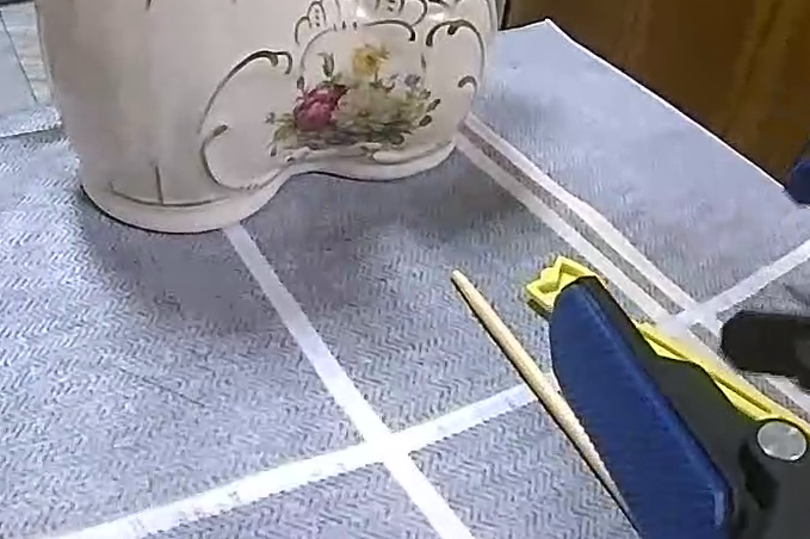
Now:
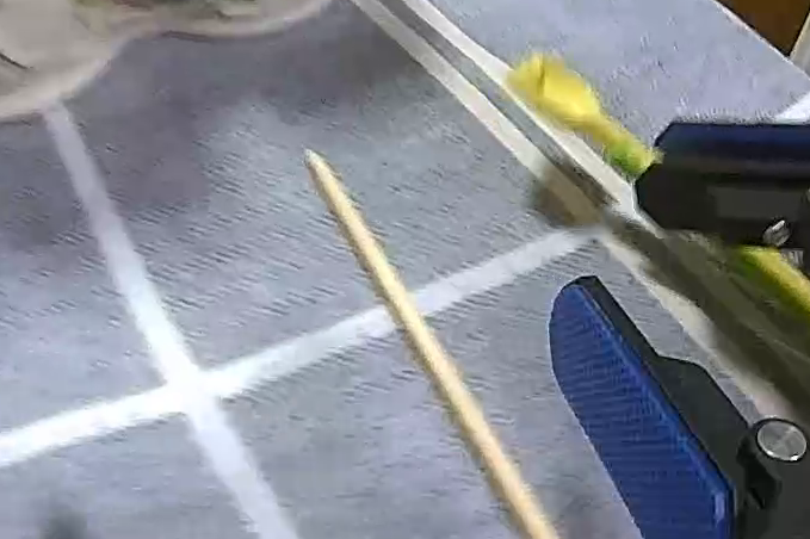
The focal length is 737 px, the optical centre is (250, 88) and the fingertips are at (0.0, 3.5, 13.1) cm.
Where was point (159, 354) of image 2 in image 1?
[354, 419]
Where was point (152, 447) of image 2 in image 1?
[359, 489]
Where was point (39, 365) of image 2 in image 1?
[254, 428]
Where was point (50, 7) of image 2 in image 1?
[258, 140]
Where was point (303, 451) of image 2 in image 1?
[478, 488]
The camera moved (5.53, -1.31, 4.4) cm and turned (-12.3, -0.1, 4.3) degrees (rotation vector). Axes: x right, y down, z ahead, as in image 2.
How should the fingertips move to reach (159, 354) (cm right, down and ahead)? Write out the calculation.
Match in image 1: (354, 419)
Lens distortion: too large to triangulate
Depth ≈ 15.8 cm
Right of the camera ≈ -2.1 cm
Down from the camera ≈ 6.0 cm
Offset = (right, down, depth) − fingertips = (-2.1, 6.0, 15.8) − (0.0, 3.5, 13.1) = (-2.1, 2.5, 2.7) cm
Between the fingers? no
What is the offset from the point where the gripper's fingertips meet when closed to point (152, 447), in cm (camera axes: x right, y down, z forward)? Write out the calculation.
Match in image 1: (359, 489)
Lens distortion: too large to triangulate
Depth ≈ 14.0 cm
Right of the camera ≈ -2.1 cm
Down from the camera ≈ 7.5 cm
Offset = (right, down, depth) − fingertips = (-2.1, 7.5, 14.0) − (0.0, 3.5, 13.1) = (-2.1, 4.0, 0.9) cm
Between the fingers? no
